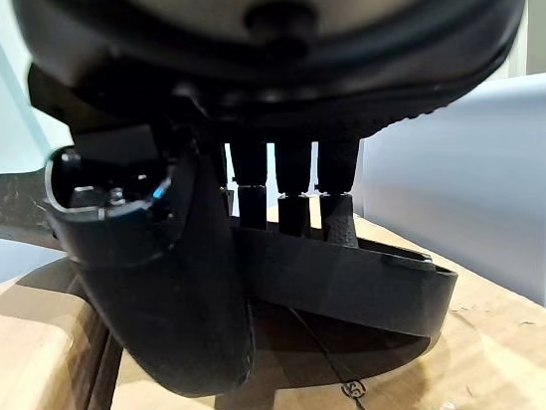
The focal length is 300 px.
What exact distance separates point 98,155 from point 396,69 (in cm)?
5.7

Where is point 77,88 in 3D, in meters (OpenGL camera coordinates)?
(-0.034, 0.020, -0.053)

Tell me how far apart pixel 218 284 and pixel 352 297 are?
42 mm

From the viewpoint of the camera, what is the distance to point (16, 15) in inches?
1.90

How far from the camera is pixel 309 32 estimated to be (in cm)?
5.0

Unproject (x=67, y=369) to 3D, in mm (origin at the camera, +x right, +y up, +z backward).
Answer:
(-76, -60, -104)

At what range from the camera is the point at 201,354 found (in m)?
0.067

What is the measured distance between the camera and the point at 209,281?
0.059m

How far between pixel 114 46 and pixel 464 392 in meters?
0.122

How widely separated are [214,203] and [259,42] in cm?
3.1

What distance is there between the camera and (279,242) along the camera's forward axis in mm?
83

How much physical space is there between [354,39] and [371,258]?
0.183 feet

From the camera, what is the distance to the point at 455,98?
0.065 metres

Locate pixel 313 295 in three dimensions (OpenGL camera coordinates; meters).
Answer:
(0.011, -0.025, -0.084)

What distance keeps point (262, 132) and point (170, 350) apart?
0.171 ft

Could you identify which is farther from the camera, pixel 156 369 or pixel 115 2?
pixel 156 369

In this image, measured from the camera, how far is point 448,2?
48mm

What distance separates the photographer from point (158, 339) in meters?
0.061

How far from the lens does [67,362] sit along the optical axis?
10.6 cm
